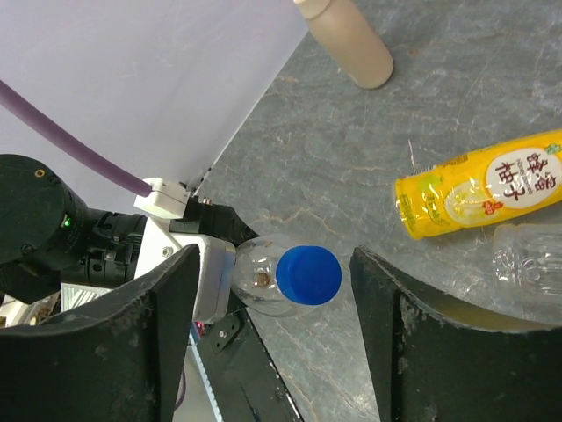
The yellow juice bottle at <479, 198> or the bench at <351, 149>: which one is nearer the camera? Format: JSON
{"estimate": "yellow juice bottle"}

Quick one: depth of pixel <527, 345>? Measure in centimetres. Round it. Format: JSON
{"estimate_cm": 4}

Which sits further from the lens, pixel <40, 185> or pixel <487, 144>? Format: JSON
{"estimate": "pixel <487, 144>"}

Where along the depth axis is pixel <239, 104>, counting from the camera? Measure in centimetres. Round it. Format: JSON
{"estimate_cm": 75}

